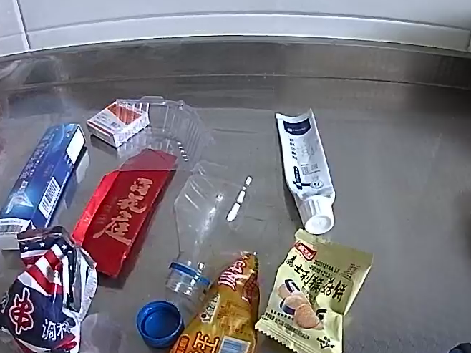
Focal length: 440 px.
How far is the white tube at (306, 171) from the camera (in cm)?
40.9
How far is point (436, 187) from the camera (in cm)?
39.5
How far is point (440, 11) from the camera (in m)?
0.46
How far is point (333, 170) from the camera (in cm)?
40.6
